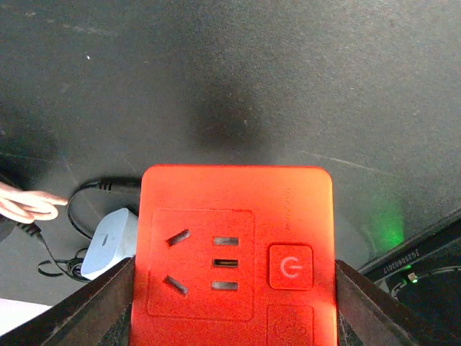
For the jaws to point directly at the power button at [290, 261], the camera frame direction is up.
